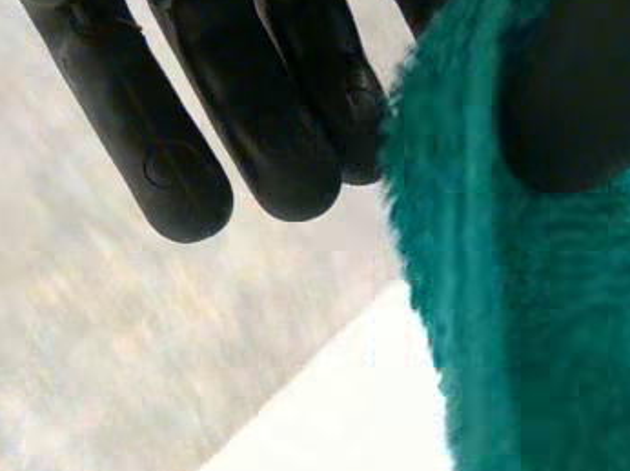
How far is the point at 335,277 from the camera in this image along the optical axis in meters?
0.71

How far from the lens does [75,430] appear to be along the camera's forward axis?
2.179 feet

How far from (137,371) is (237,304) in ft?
0.36

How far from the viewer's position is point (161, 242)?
2.179 ft

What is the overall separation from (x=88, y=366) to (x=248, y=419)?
0.16 metres

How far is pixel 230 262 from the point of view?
0.68 metres

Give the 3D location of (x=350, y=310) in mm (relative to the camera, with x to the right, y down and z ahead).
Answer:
(37, 75, 719)

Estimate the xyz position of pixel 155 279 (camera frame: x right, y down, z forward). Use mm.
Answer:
(-144, 40, 667)

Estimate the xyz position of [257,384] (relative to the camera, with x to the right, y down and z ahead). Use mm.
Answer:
(-54, 145, 703)

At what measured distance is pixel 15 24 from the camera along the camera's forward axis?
0.61 m

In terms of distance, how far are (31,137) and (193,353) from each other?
23.9 centimetres

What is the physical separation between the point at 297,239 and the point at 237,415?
0.592ft

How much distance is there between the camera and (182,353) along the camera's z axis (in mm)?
681

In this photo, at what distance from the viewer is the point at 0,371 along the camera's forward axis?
0.64 metres

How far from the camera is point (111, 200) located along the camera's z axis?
649 millimetres

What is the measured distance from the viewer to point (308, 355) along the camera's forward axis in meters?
0.71
